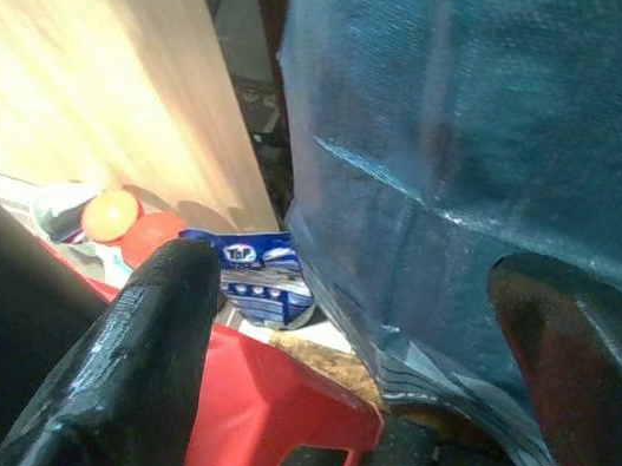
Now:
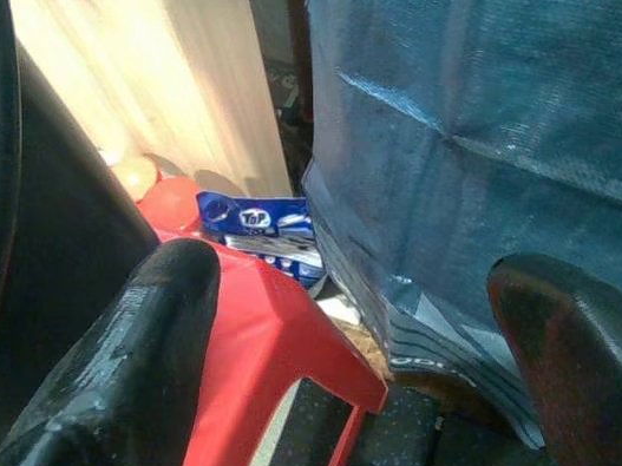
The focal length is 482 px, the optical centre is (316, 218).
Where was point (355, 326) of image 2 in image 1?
[347, 354]
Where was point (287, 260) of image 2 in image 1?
[275, 289]
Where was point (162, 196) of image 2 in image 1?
[144, 232]
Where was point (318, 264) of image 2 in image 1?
[306, 294]
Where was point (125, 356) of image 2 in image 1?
on the gripper
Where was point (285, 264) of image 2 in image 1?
[273, 294]
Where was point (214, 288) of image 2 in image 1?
on the gripper
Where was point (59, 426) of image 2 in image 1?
on the gripper
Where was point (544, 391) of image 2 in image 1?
on the gripper
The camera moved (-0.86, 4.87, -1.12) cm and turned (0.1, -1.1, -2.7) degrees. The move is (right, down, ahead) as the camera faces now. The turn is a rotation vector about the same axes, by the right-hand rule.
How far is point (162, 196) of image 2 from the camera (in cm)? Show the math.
Same point in image 1: (144, 232)
Lens distortion: small
Corrected for the turn = (144, 232) rotated by (-0.1, 1.1, 2.7) degrees = (154, 225)
Shift in y = 225 - 196 = 29 px
Pixels from centre = 225 - 218 = 7 px
Depth = (focal length * move down - pixels from centre * move ahead) / shift = (482 * 4.87 - 7 * (-1.12)) / 29 = (2347.34 - (-7.84)) / 29 = 2355.18 / 29 = 81.2 cm
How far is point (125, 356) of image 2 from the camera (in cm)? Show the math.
Same point in image 1: it moves with the camera, so can't triangulate
Estimated depth: about 6.4 cm
